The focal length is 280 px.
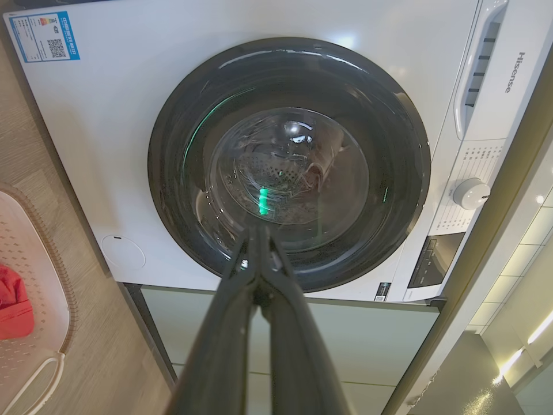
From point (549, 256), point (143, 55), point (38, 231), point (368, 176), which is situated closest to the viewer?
point (38, 231)

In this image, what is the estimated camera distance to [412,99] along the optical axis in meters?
0.410

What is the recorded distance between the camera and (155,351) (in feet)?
3.369

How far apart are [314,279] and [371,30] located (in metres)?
0.449

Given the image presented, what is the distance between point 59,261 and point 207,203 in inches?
9.73

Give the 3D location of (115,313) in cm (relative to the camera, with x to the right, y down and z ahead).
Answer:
(-46.0, 30.4, 79.2)

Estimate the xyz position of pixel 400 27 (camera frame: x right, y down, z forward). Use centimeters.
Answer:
(16.2, -23.5, 36.2)

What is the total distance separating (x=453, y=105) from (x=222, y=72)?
33.8 cm

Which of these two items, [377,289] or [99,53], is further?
[377,289]

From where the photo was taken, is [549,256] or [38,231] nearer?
[38,231]

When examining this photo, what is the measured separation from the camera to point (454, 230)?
0.538 meters

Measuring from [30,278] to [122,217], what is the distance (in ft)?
0.695

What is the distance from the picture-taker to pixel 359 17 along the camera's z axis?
0.360m

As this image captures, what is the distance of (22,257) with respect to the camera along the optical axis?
1.284 ft

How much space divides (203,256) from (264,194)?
0.593 ft

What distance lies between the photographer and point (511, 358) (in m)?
1.273

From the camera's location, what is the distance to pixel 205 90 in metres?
0.407

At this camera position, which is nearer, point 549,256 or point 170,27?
point 170,27

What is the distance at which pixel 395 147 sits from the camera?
42.9 cm

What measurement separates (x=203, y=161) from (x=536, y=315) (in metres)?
1.462

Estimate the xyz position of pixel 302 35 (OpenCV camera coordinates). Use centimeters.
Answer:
(3.5, -23.4, 37.6)

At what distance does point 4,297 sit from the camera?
387 millimetres

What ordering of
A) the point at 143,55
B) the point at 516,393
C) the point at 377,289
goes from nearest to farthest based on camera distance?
the point at 143,55 → the point at 377,289 → the point at 516,393
